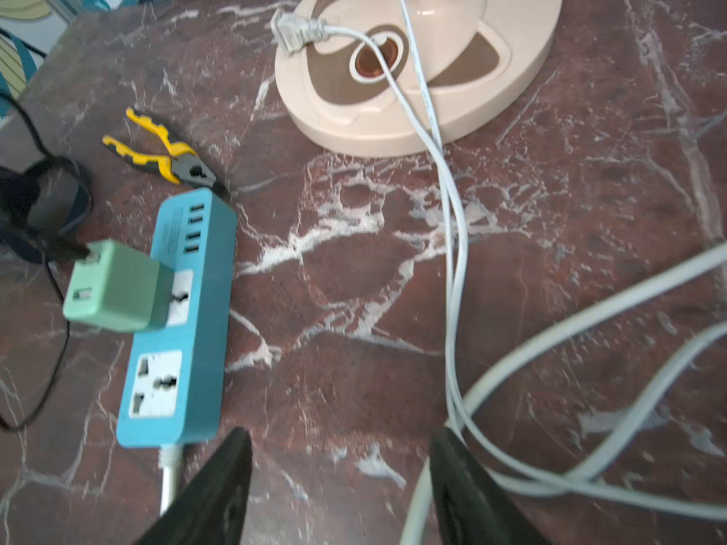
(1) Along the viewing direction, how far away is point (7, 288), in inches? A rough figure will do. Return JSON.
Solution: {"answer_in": 11}
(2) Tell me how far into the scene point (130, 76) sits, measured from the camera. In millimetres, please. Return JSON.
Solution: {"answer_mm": 358}
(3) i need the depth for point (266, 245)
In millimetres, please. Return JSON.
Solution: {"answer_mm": 226}
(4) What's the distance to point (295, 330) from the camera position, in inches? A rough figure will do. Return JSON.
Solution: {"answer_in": 8}
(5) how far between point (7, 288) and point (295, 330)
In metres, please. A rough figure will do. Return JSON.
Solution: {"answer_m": 0.33}
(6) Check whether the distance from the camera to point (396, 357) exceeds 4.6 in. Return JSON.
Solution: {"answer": true}
